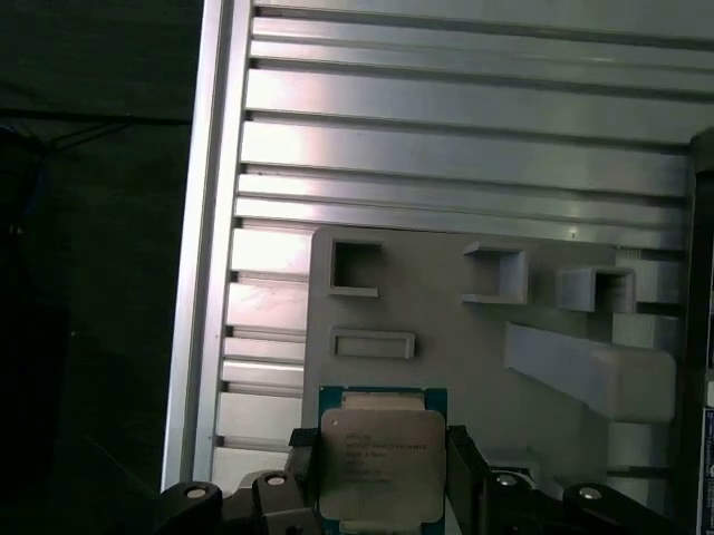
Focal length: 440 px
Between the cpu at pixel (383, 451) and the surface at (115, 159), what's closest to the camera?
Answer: the cpu at pixel (383, 451)
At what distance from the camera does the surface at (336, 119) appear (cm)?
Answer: 32.8 centimeters
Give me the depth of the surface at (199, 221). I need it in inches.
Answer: 12.8 inches
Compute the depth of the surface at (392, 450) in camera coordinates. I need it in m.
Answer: 0.150 meters
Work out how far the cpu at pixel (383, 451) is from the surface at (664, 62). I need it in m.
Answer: 0.357 meters
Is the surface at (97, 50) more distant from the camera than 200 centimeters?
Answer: nope
